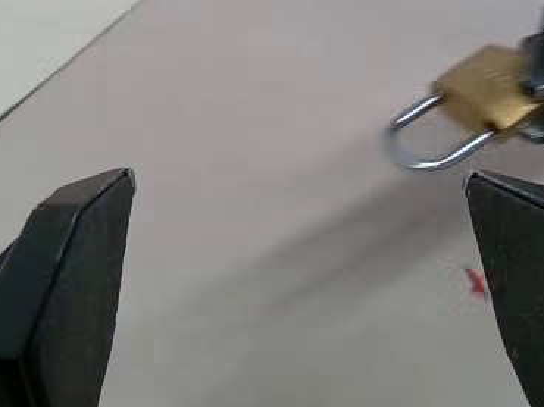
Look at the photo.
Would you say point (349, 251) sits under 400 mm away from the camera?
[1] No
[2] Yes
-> [2] Yes
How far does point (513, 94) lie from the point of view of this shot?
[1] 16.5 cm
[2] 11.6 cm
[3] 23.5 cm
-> [2] 11.6 cm
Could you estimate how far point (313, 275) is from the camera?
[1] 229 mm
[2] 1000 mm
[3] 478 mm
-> [1] 229 mm
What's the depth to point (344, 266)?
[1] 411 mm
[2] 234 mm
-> [2] 234 mm
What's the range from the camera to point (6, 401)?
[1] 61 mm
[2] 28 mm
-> [1] 61 mm
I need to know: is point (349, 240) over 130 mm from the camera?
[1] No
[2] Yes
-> [2] Yes
